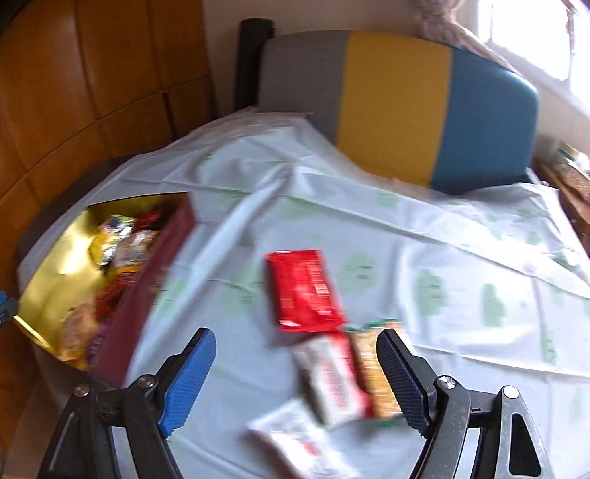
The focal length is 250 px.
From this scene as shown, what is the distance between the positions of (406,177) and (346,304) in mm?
739

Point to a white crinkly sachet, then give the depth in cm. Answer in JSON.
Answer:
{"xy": [297, 441], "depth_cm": 14.2}

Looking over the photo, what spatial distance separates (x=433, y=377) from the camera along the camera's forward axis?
0.216 feet

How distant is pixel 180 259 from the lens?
0.969 ft

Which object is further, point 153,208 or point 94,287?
point 153,208

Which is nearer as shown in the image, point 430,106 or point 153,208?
point 153,208

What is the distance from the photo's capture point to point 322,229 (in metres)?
0.331

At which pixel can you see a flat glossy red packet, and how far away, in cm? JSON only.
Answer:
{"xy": [303, 290], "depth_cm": 24.7}

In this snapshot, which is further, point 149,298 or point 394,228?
point 394,228

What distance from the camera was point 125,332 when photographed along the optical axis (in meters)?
0.188

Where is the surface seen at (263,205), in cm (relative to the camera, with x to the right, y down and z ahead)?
(-4.8, -5.2, 37.4)

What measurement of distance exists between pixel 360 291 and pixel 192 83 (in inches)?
56.17

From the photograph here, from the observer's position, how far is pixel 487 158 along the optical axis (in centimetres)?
63.3

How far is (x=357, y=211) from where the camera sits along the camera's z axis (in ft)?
1.176

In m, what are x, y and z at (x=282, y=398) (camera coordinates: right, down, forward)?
(-0.011, 0.135, 0.179)

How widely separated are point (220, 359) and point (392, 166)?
85.1 cm

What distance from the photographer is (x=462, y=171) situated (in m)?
0.705

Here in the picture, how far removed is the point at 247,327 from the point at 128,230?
272 millimetres

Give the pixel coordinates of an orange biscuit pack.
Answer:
[377, 372]

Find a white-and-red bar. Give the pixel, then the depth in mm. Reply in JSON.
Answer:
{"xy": [333, 384], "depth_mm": 174}

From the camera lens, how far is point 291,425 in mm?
150
